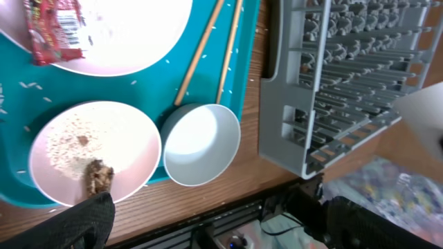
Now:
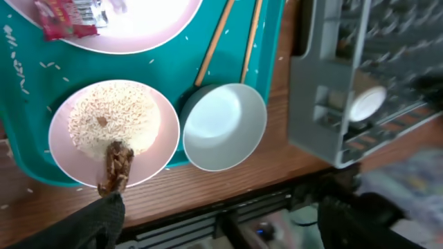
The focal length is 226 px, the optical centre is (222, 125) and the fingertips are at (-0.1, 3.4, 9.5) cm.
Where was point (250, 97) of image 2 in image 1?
[225, 116]
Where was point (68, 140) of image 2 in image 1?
[46, 159]
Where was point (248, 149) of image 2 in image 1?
[223, 163]
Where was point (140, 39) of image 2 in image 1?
[125, 63]
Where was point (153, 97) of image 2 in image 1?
[135, 116]
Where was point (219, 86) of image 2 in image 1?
[198, 106]
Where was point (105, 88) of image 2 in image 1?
[87, 108]
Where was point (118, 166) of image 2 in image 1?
[99, 184]
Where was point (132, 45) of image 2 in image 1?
[117, 68]
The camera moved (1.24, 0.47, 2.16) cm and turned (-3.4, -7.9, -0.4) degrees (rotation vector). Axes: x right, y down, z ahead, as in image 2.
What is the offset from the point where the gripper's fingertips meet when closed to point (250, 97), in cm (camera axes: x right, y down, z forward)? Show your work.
In image 1: (225, 116)
Lens distortion: small
With the camera's turn undone = (225, 116) rotated by (3.4, 7.9, 0.4) degrees = (257, 102)
Disparity in x = 257 - 250 = 7 px, too small to triangulate
Depth ~ 29.8 cm
Right of the camera = (x - centre x) * depth / focal length = (250 - 222) * 29.8 / 226 = 3.7 cm
Down from the camera = (y - centre y) * depth / focal length = (97 - 125) * 29.8 / 226 = -3.7 cm
From the fingertips = (right, down, depth) - fingertips = (3.7, -3.7, 29.8) - (-0.1, 3.4, 9.5) = (3.8, -7.1, 20.3) cm
Is that point where the fingertips would close? no
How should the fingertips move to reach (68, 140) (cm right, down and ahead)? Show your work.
In image 1: (46, 159)
Lens distortion: small
With the camera's turn undone = (46, 159) rotated by (3.4, 7.9, 0.4) degrees = (92, 142)
Disparity in x = 92 - 68 = 24 px
Pixels from centre = 92 - 222 = -130 px
Depth = (focal length * move right - pixels from centre * move ahead) / disparity = (226 * 1.24 - (-130) * 2.16) / 24 = (280.24 - (-280.8)) / 24 = 561.04 / 24 = 23.4 cm
Right of the camera ~ -16.2 cm
Down from the camera ~ 1.5 cm
From the fingertips = (right, down, depth) - fingertips = (-16.2, 1.5, 23.4) - (-0.1, 3.4, 9.5) = (-16.1, -1.9, 13.9) cm
Is that point where the fingertips would close? no
